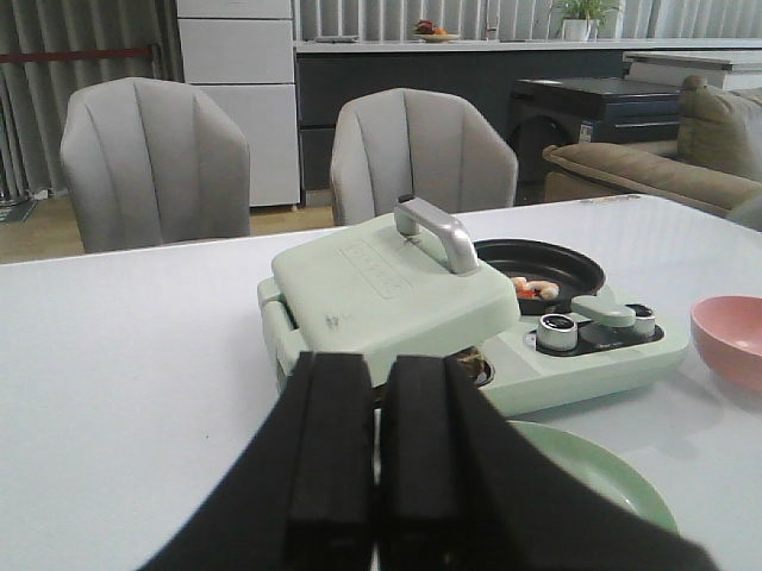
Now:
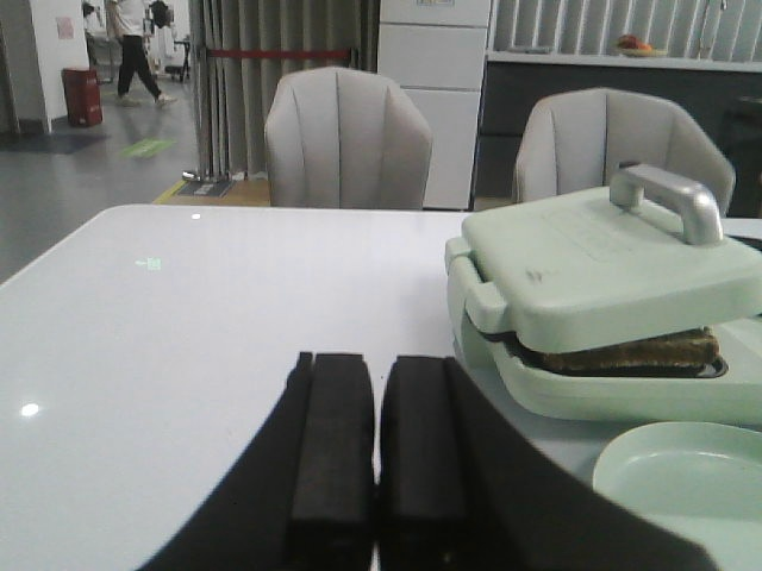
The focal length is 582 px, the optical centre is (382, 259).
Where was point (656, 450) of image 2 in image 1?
hidden
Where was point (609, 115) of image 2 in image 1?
[408, 114]
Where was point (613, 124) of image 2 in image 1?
[413, 121]
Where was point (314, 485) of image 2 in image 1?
on the gripper
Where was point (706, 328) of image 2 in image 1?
[472, 347]
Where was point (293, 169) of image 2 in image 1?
[100, 193]
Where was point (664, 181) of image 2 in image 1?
[432, 218]
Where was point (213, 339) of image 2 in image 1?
[22, 429]
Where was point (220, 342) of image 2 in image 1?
[30, 431]
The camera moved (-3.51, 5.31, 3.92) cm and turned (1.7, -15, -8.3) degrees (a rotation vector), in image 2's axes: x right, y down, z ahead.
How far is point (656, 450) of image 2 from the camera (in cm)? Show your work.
Match in image 1: hidden, so can't triangulate
Depth by eye ≈ 38.4 cm
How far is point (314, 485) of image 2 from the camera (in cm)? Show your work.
Match in image 1: it moves with the camera, so can't triangulate
Depth by eye ≈ 7.7 cm
